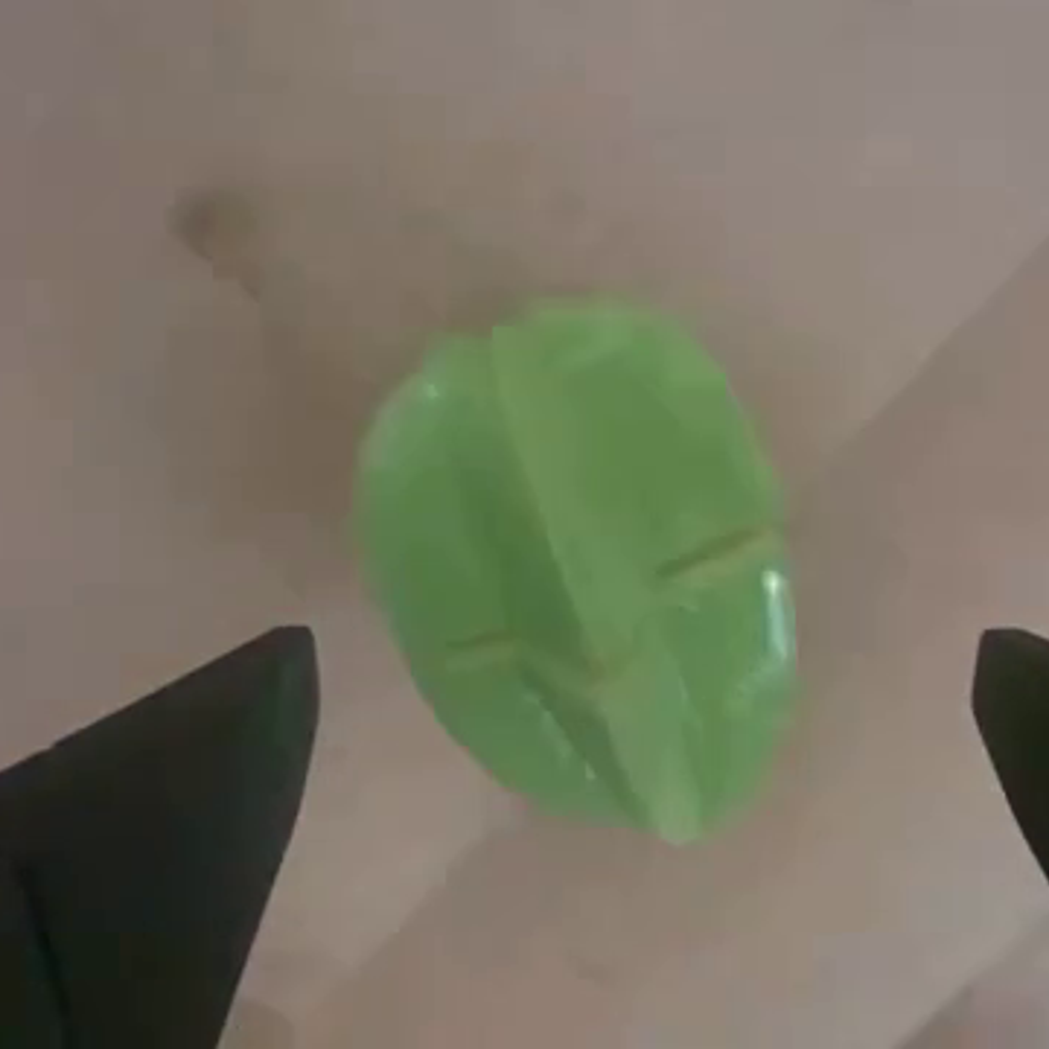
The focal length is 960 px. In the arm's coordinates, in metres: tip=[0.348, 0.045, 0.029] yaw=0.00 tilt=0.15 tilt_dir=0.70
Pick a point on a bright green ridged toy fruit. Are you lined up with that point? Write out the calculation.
Bright green ridged toy fruit: at (569, 485)
Spot straight below the gripper: (629, 683)
Error right in the image: about -0.007 m
Error up in the image: about 0.023 m
Image right, in the arm's axes = (cos(yaw), sin(yaw)) = (cos(0.00), sin(0.00)) = (1.000, 0.000)
Image up, in the arm's axes = (-sin(yaw), cos(yaw)) = (0.000, 1.000)
Move = error right * image right + error up * image up = -0.007 * (1.000, 0.000) + 0.023 * (0.000, 1.000) = (-0.007, 0.023) m
New position = tip + move = (0.348, 0.045) + (-0.007, 0.023) = (0.341, 0.068) m
Length of the move = sqrt((-0.007)^2 + 0.023^2) = 0.024 m
Lined up (within 0.02 m)? 0.024 >= 0.02, so no
